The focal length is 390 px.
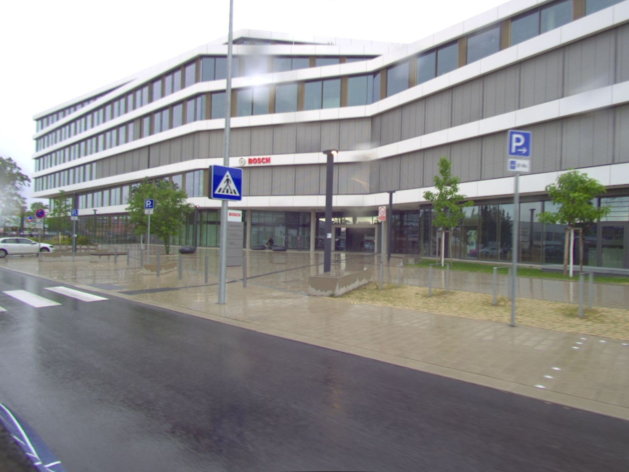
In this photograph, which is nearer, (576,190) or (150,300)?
(150,300)

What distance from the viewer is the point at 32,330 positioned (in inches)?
975

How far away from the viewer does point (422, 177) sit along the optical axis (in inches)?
1251

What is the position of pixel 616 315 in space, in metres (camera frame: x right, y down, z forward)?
(5.66, 1.44, 7.11)

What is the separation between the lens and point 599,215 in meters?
15.3

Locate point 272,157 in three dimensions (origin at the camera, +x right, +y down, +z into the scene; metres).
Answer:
(-4.37, -7.99, 41.15)

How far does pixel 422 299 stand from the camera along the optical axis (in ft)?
30.6

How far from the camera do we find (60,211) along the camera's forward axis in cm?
4597

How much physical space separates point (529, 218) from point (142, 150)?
56.4 m

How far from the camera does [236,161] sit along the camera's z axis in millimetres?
42823

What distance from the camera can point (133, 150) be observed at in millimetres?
55636

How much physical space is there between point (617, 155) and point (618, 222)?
3.62 metres

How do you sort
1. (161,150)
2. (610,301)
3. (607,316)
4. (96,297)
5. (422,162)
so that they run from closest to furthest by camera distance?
(607,316)
(610,301)
(96,297)
(422,162)
(161,150)

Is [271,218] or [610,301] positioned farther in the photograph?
[271,218]

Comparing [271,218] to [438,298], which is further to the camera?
[271,218]

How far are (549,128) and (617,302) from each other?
17.0 feet

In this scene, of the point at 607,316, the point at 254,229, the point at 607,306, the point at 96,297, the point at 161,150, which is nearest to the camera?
the point at 607,316

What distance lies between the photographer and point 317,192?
39.6 meters

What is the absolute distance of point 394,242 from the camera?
135ft

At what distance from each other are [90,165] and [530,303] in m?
73.8

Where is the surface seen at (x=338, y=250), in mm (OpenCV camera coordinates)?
(2900, 1704, 46596)

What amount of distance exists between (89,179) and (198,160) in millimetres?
33772

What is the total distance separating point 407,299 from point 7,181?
73.7 meters
